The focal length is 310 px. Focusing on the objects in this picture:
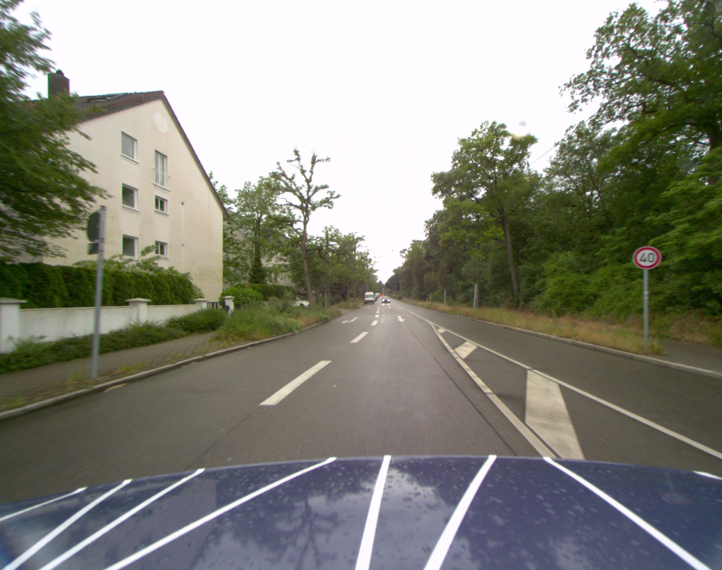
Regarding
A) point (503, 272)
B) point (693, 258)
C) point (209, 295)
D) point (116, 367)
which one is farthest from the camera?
point (503, 272)

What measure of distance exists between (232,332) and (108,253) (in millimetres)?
10190

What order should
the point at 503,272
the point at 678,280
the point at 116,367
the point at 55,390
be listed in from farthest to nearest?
1. the point at 503,272
2. the point at 678,280
3. the point at 116,367
4. the point at 55,390

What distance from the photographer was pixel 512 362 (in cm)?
727

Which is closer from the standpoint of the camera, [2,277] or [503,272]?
[2,277]

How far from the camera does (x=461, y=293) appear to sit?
47.8m

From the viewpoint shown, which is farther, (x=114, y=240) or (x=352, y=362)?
(x=114, y=240)

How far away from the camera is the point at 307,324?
15235 millimetres

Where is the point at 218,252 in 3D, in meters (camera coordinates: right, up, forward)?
(-10.66, 2.37, 24.87)

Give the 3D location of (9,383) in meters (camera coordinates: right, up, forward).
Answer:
(-6.85, -1.95, 6.67)

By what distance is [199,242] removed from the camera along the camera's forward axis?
75.1ft

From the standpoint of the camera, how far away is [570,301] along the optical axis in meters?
18.7

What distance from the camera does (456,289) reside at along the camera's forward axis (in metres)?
54.5

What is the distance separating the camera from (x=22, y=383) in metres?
6.66

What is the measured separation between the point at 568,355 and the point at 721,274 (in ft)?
24.5

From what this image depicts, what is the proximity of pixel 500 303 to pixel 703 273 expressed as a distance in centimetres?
2101

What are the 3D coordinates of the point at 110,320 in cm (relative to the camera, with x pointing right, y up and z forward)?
(-772, -115, 1038)

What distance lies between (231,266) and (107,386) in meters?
28.8

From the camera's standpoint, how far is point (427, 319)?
66.6 feet

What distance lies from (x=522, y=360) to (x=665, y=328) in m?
8.20

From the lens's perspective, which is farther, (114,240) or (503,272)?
(503,272)

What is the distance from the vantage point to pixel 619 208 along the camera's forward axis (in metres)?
21.0

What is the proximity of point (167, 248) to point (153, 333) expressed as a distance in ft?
36.6
